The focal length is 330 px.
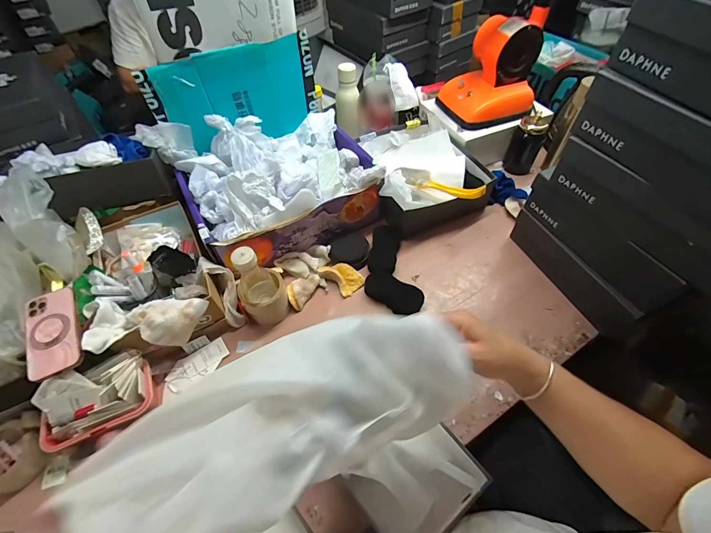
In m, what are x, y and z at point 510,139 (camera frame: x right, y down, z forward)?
(0.409, -0.334, 0.861)

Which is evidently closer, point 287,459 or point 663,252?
point 287,459

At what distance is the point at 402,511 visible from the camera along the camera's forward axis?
1.424 feet

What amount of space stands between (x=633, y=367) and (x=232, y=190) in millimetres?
1147

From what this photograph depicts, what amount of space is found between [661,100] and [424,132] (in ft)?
1.805

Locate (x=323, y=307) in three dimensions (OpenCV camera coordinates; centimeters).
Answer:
(-6.8, 8.7, 69.1)

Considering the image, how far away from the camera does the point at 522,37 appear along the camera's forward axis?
74.5cm

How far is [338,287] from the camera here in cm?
70.3

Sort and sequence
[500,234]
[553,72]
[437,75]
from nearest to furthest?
[500,234] → [553,72] → [437,75]

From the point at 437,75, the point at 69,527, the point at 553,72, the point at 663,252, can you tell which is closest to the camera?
the point at 69,527

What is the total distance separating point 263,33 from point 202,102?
185mm

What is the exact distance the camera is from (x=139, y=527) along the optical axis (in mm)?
211

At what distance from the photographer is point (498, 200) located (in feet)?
2.710

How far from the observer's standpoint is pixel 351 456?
261 millimetres

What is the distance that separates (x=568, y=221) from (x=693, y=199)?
183 mm

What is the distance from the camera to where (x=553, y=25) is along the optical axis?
1114mm

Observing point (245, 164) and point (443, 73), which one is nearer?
point (245, 164)

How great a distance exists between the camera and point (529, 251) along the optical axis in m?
0.735

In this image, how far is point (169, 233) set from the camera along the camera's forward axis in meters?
0.740

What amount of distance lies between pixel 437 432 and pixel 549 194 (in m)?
0.477

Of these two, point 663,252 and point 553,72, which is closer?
point 663,252

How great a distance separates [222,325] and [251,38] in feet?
1.861

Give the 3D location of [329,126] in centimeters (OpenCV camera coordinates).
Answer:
(-6.2, -34.3, 79.7)
